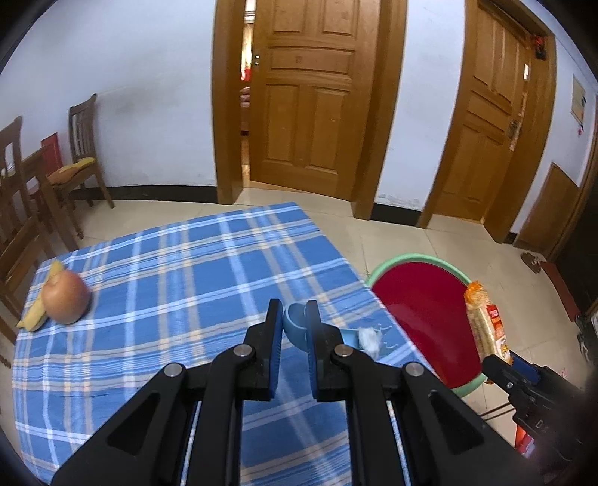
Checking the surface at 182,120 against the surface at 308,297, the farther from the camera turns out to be the surface at 182,120.
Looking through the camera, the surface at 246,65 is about 46 inches away.
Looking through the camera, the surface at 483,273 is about 44 inches away.
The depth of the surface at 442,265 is 14 inches.
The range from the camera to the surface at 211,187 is 54 inches.
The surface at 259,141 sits 59 inches from the camera.
